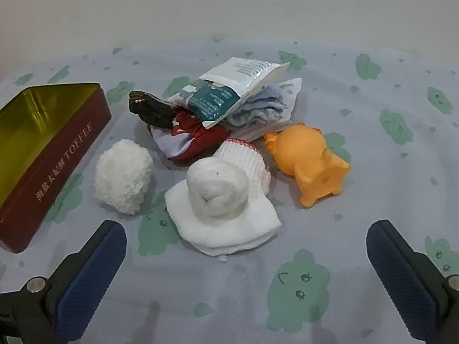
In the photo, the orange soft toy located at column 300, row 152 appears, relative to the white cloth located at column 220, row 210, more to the right.
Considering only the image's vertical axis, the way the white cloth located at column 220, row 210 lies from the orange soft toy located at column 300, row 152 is down.
